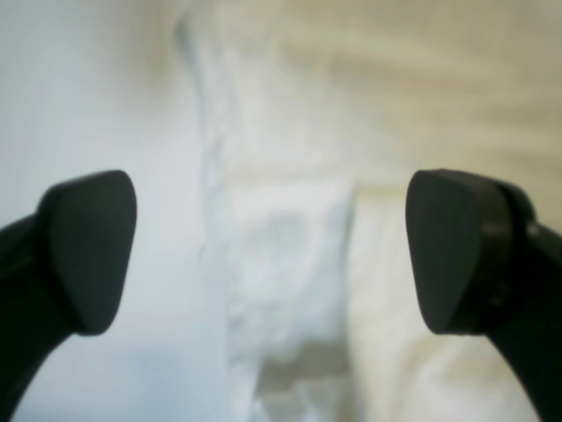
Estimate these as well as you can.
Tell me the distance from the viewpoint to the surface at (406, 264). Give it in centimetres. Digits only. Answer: 16.2
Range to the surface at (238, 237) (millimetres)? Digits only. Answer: 176
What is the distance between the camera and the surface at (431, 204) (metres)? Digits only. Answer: 0.088
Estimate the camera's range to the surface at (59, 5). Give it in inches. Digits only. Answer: 8.2
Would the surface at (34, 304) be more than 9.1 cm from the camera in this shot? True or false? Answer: False.
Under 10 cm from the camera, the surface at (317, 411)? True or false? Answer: False.
